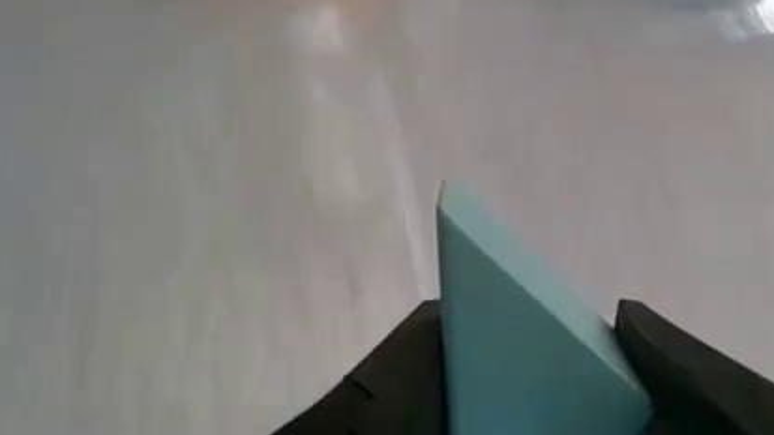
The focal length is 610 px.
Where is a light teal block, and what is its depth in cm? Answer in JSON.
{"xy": [523, 362], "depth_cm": 8.3}
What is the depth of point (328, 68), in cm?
27.3
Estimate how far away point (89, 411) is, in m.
0.19
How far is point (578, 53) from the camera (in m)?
0.32
